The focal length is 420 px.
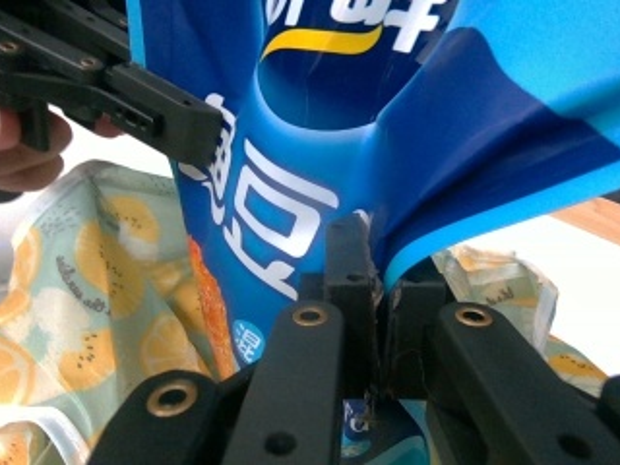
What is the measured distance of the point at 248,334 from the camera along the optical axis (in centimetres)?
13.4

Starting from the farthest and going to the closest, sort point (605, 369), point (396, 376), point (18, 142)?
point (605, 369)
point (18, 142)
point (396, 376)

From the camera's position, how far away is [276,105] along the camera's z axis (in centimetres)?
11.2

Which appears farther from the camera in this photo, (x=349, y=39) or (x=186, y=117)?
(x=186, y=117)

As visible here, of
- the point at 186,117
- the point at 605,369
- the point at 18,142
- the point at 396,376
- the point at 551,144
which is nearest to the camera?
the point at 551,144

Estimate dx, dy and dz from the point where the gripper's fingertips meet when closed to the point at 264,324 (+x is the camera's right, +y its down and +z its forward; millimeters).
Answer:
(-26, 21, 12)

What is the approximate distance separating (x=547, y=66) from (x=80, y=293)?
0.175 meters

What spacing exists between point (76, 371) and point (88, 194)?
0.081 m

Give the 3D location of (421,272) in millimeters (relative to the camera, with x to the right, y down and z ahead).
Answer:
(22, 8, 81)

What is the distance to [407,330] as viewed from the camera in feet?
0.265

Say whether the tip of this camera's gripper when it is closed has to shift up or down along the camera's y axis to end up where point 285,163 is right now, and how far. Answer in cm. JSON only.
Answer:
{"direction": "up", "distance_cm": 2.3}

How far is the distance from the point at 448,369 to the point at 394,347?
1.8 cm

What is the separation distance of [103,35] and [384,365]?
0.158m

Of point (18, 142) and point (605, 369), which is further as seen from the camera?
point (605, 369)

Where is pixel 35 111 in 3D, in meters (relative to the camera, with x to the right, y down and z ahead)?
(-0.098, -0.044, 0.154)

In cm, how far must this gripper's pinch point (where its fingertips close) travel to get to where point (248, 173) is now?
4.0

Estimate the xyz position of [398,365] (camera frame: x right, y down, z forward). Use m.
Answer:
(0.018, 0.026, 0.083)

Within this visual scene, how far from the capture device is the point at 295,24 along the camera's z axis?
104mm

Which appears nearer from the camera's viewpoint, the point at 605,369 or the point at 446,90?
the point at 446,90

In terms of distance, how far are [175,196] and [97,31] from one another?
0.274ft

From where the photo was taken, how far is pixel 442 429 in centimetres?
7.2

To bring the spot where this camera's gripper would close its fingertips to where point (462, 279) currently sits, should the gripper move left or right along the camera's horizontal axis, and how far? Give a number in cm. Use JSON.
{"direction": "right", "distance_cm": 6.0}

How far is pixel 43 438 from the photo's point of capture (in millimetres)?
144

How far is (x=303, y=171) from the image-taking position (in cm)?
9.7

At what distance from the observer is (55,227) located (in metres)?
0.184

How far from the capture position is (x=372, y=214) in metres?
0.089

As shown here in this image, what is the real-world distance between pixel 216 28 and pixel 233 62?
11 mm
